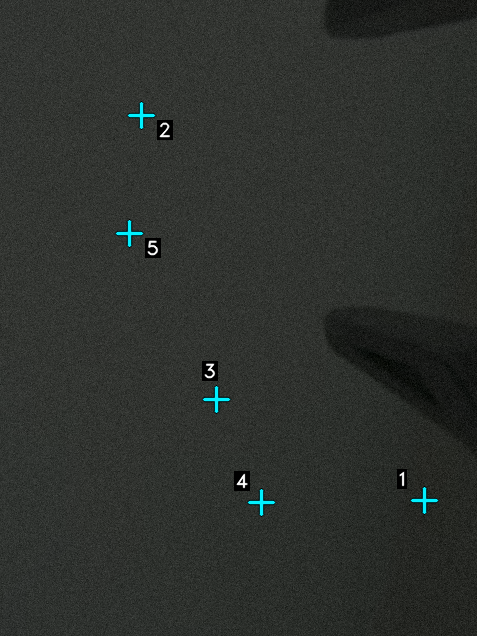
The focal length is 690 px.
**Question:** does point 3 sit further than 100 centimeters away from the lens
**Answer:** no

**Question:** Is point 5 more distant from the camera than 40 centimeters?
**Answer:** yes

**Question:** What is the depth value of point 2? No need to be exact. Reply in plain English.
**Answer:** That's 52 centimeters.

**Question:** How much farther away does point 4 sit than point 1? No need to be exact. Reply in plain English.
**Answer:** About 19 centimeters.

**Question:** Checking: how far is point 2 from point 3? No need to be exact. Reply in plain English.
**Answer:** Around 25 centimeters, point to point.

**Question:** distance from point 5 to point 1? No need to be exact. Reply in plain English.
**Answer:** I'd say 29 centimeters.

